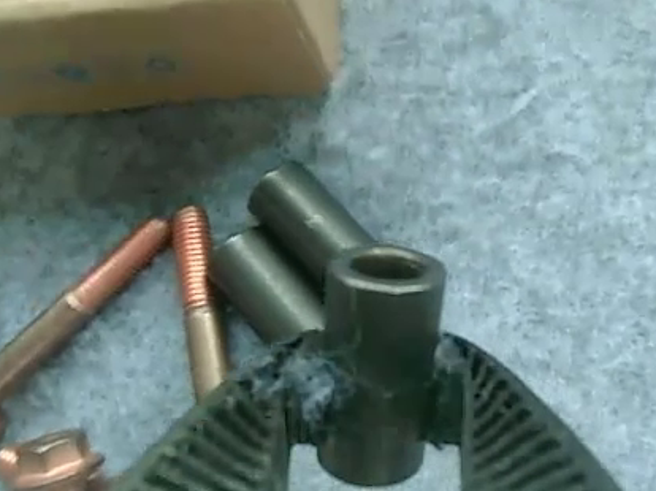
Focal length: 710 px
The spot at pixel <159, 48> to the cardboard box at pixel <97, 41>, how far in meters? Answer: 0.013 m
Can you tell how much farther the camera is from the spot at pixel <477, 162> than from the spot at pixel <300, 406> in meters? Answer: 0.072 m
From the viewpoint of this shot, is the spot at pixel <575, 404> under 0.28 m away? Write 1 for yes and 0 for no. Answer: 1
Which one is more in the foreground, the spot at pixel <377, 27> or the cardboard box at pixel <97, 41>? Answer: the cardboard box at pixel <97, 41>
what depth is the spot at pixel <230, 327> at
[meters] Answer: 0.190 m
